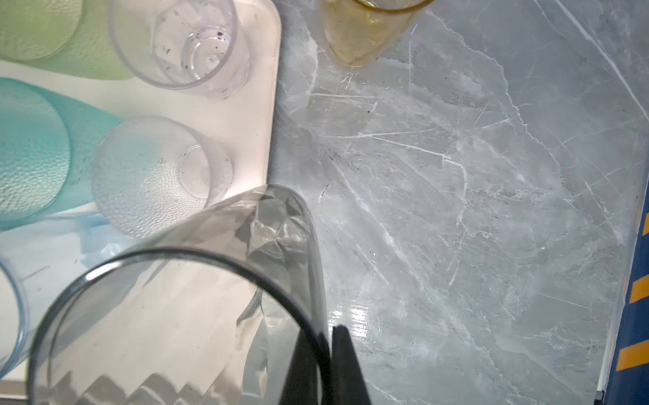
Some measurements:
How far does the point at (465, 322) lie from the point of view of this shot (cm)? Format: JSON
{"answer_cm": 32.8}
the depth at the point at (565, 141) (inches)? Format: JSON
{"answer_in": 12.1}
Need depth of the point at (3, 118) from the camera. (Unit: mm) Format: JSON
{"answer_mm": 170}
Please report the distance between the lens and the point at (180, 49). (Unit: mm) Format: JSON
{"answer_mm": 265}
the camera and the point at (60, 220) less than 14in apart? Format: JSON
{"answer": true}
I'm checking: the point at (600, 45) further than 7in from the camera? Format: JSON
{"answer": true}
